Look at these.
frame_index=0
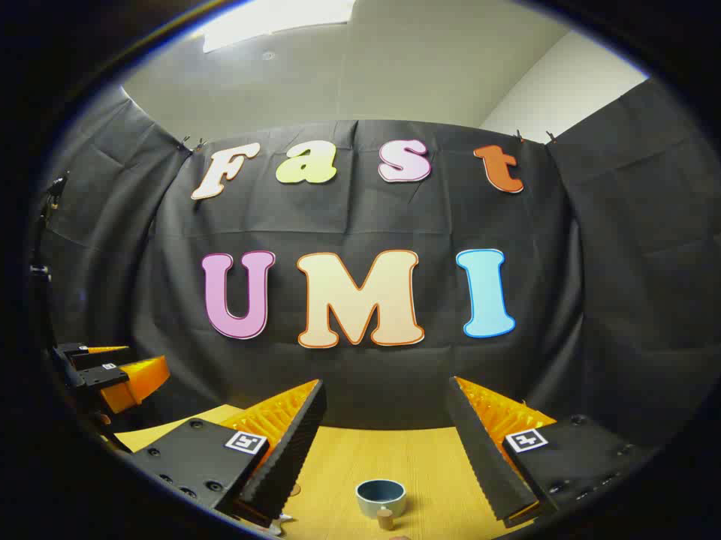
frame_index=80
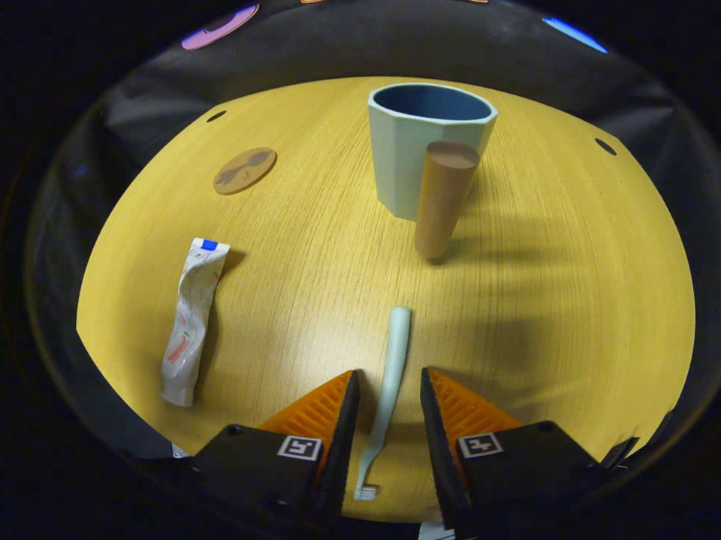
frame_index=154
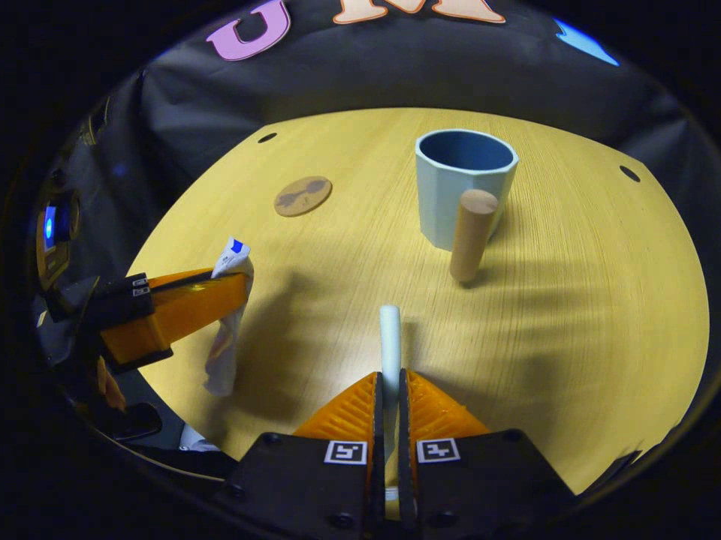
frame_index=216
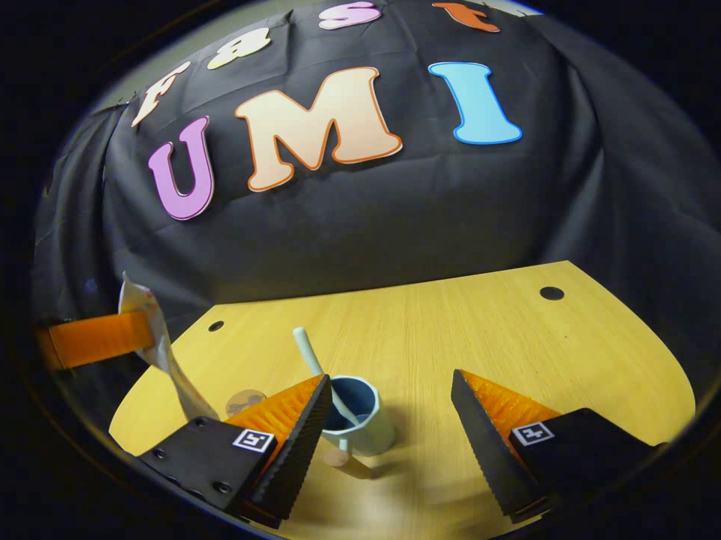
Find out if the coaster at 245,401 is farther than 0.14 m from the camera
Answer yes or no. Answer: yes
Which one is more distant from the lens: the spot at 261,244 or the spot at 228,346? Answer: the spot at 261,244
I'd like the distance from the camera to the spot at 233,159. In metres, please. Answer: about 0.495 m
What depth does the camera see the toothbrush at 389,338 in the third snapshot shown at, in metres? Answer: about 0.144 m
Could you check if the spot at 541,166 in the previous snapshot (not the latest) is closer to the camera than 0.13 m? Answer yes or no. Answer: no
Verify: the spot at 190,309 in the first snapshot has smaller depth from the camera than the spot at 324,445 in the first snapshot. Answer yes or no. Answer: no
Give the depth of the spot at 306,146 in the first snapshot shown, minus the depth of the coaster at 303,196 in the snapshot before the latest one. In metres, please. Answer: 0.546 m
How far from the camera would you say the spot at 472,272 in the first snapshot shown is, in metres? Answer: about 0.672 m
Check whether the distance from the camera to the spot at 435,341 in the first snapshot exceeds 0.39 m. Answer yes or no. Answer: yes
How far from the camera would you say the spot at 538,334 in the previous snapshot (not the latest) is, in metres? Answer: about 0.157 m
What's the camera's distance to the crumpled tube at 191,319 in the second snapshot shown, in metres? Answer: about 0.161 m
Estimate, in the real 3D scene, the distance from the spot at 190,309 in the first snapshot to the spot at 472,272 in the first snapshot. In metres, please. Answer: about 0.911 m
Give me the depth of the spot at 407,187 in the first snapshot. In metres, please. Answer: about 0.793 m
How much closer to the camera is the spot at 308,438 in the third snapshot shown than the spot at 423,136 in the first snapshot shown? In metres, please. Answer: 0.801 m
